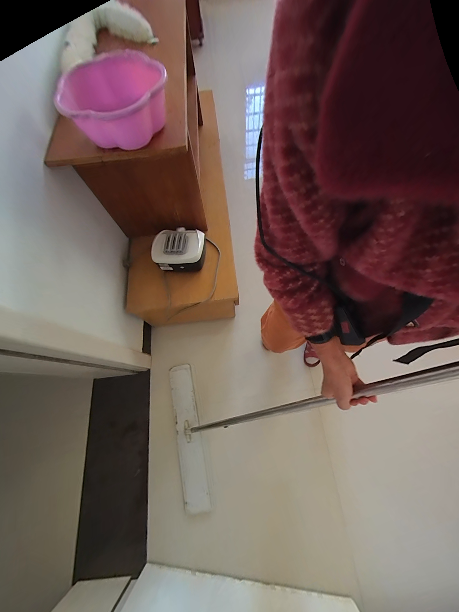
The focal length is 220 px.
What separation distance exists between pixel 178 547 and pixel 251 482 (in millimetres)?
369

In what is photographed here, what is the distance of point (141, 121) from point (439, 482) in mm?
1791

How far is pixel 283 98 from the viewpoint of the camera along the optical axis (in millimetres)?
143

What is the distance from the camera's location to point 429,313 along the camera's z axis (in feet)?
0.93

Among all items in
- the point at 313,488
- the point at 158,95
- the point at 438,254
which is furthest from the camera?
the point at 313,488

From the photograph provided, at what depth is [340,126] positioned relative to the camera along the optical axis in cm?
12.0

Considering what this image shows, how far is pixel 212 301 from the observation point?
94.9 cm

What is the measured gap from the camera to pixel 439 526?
0.95 m

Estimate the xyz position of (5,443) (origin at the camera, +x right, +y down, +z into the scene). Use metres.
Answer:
(-0.885, 0.542, 0.868)

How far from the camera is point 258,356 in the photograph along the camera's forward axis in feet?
3.81

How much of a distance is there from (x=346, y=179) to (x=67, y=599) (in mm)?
1463

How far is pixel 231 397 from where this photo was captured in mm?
1092

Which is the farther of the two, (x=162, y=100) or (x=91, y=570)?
(x=91, y=570)

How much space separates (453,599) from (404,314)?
1.35m

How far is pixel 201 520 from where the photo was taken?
92.2cm

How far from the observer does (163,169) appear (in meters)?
0.68

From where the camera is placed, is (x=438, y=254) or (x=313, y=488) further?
(x=313, y=488)

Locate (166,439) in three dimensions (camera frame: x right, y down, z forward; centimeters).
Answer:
(-28.2, 60.1, 98.8)

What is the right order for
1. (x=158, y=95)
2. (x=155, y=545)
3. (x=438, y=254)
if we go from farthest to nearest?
(x=155, y=545), (x=158, y=95), (x=438, y=254)

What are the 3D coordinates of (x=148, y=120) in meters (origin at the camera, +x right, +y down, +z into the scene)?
(-0.205, -0.468, 0.555)

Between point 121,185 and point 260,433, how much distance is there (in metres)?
1.23

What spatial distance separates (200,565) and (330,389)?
101.7 cm

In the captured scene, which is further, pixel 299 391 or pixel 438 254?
pixel 299 391
